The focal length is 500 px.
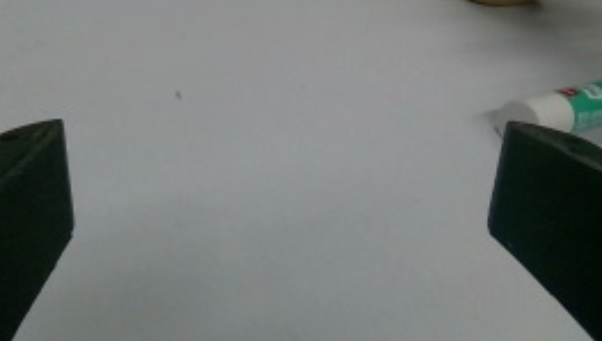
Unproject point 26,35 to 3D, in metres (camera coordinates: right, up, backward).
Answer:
(-0.135, 0.066, -0.228)

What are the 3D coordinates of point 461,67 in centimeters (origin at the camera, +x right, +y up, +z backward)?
(9.4, 6.2, -30.3)

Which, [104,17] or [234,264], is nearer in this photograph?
[234,264]

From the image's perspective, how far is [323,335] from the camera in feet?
0.611

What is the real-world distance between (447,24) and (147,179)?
225 millimetres

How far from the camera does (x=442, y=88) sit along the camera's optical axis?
288 millimetres

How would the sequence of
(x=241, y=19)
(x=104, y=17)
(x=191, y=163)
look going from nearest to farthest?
(x=191, y=163) < (x=104, y=17) < (x=241, y=19)

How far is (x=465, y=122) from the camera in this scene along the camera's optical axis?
27.6cm

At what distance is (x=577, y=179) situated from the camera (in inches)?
3.38

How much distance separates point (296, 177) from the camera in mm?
224

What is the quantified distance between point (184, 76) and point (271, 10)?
0.080 metres

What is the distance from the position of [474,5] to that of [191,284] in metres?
0.280

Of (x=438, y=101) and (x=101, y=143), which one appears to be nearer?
(x=101, y=143)

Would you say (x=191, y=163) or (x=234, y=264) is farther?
(x=191, y=163)

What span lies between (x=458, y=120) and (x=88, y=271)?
0.200m

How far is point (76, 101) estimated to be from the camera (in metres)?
0.214

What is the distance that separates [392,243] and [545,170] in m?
0.130

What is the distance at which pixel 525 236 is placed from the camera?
0.320 ft

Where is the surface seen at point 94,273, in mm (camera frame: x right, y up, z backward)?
(-74, -37, -174)

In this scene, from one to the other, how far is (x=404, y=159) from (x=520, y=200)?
151 millimetres

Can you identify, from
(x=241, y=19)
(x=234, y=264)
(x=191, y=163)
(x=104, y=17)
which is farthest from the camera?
(x=241, y=19)

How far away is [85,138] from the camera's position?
0.670ft

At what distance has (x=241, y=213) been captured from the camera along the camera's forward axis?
8.08 inches
